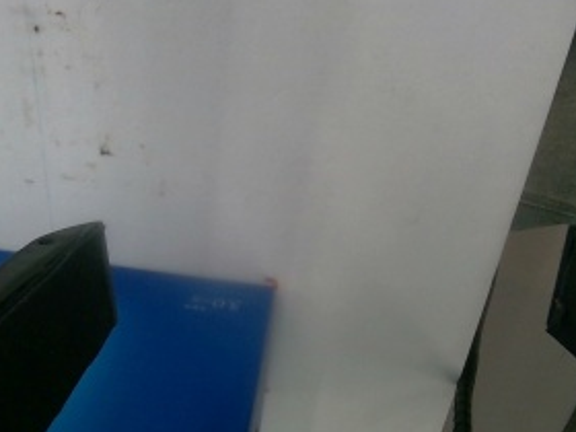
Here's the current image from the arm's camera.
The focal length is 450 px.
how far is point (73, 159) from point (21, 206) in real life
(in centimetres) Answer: 5.3 centimetres
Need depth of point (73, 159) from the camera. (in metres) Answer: 0.280 metres
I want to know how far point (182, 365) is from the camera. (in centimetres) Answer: 23.4 centimetres
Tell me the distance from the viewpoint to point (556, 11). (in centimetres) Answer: 23.4 centimetres
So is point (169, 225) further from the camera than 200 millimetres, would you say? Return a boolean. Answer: true
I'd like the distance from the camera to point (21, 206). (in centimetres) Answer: 29.5 centimetres
